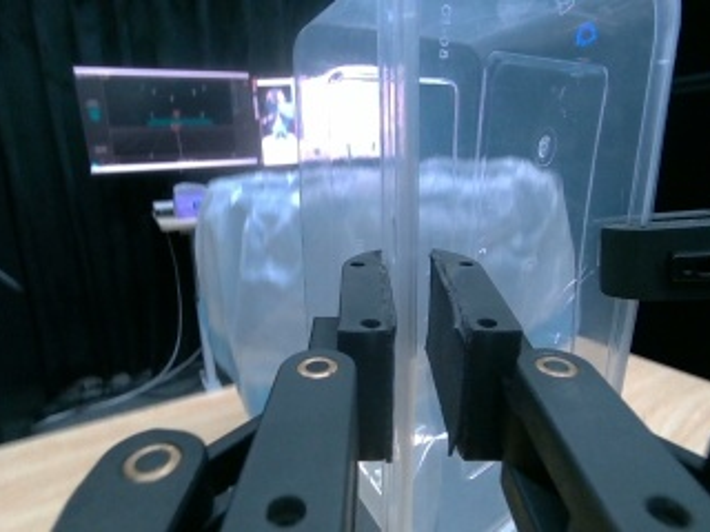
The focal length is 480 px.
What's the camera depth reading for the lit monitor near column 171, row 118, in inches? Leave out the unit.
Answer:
69.6
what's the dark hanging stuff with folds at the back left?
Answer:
a black curtain
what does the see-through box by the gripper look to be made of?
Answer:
clear plastic
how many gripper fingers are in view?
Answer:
There are two gripper fingers.
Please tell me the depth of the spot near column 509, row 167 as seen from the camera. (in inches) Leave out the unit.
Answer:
7.3
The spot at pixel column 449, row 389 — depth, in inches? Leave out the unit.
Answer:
3.4
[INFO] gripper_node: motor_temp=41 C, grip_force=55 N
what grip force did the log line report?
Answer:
55 N
